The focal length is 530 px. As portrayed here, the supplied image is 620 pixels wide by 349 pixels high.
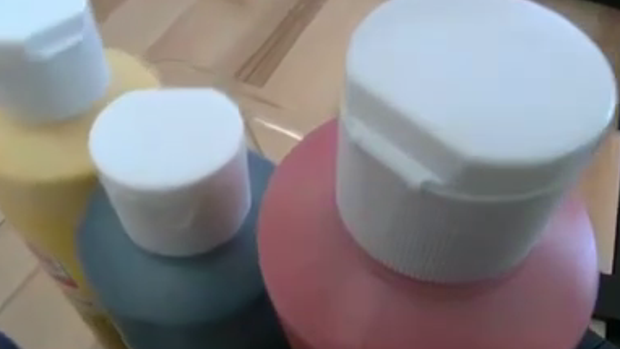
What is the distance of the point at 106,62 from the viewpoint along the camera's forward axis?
0.436 feet

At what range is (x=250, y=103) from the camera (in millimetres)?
348

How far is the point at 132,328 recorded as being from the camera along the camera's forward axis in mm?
114

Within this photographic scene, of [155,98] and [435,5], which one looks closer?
[435,5]

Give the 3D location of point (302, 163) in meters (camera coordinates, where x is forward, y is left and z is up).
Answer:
(0.080, 0.001, 0.002)

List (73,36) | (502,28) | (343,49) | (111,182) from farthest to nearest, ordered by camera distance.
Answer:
1. (343,49)
2. (73,36)
3. (111,182)
4. (502,28)

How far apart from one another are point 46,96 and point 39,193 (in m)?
0.02

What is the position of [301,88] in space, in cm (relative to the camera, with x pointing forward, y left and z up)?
(35.9, 0.5, 5.7)

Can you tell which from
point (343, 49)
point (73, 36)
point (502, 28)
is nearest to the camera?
point (502, 28)

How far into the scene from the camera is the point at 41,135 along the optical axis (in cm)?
12.5

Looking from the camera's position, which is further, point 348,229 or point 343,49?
point 343,49

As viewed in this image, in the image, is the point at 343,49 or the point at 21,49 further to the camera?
the point at 343,49

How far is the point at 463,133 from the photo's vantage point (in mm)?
49

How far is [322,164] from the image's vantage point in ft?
0.26

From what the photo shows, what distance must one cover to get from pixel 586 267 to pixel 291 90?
0.30m

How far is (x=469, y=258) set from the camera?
5.9 cm

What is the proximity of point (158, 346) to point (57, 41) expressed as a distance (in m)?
0.07

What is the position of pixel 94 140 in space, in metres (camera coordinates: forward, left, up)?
(0.099, 0.039, 0.006)

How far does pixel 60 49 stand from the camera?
0.12 metres

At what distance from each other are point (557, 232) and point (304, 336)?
39 mm

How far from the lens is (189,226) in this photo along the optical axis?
0.329 feet

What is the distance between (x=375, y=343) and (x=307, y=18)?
14.69 inches

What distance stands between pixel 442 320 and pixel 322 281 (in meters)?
0.02
